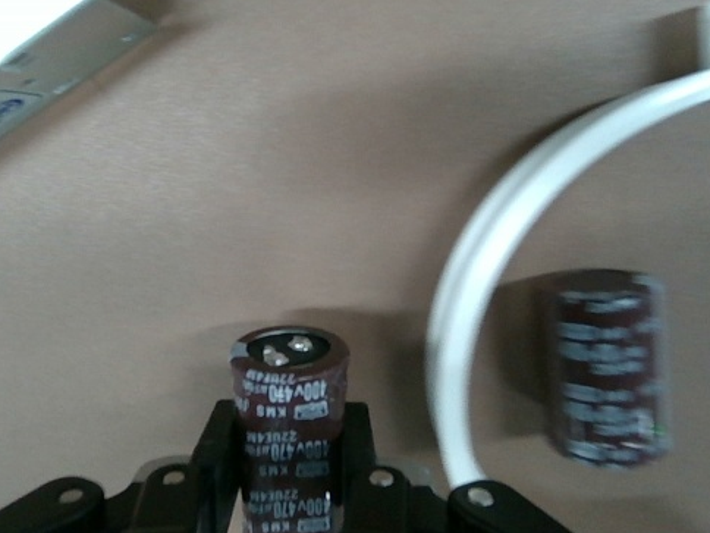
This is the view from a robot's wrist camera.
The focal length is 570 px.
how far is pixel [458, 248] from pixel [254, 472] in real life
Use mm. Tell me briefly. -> 81 mm or so.
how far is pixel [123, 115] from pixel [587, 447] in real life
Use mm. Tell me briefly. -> 156 mm or so.
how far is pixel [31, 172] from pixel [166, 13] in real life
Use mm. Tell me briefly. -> 62 mm or so.
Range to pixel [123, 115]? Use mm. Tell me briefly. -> Roughly 160 mm from the viewpoint.
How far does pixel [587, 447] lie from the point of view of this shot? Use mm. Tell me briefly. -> Depth: 151 mm.
